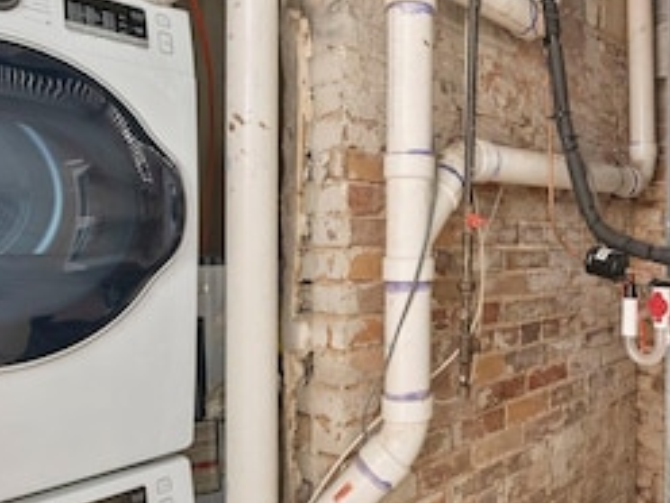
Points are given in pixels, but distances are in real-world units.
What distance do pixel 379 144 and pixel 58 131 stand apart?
612mm

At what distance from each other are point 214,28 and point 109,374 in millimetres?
1095

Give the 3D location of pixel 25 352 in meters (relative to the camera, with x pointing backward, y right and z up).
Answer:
(-1.12, -0.44, -0.15)

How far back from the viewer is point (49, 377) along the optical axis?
114 centimetres

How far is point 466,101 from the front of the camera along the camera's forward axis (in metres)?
1.41

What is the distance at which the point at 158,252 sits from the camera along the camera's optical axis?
1243mm

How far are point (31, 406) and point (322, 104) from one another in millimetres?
772

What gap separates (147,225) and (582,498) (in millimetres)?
1687

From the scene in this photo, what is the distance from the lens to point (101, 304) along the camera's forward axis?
1.19m

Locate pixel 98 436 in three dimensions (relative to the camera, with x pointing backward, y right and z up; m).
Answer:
(-1.20, -0.37, -0.31)

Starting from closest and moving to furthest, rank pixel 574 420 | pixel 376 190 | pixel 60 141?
pixel 60 141, pixel 376 190, pixel 574 420

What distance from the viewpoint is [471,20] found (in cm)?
132

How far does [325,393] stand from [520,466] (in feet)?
2.43

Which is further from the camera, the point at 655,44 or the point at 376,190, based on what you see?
the point at 655,44

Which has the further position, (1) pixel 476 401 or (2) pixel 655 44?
(2) pixel 655 44

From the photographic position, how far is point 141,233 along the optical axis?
1.22 meters

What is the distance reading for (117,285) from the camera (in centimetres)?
120

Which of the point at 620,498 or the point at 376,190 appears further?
the point at 620,498

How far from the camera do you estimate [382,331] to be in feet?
4.67

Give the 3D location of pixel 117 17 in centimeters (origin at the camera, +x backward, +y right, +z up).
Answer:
(-122, -35, 42)

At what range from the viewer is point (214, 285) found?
1.55m

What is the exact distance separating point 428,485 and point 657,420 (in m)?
1.26

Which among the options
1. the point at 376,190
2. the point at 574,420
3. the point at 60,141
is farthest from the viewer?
the point at 574,420
